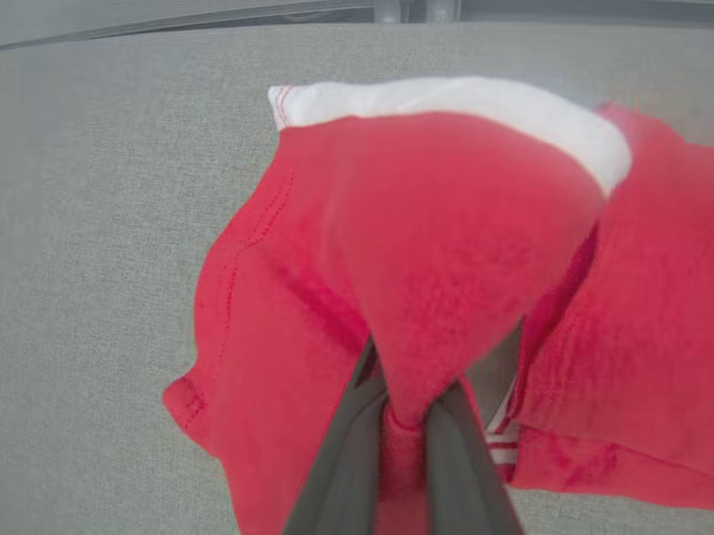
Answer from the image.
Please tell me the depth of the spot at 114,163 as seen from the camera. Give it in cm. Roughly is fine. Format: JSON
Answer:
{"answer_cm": 31}
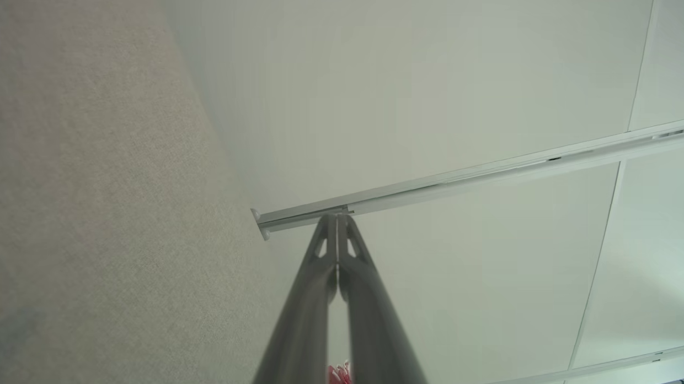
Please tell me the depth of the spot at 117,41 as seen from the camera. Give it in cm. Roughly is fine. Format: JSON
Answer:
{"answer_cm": 22}
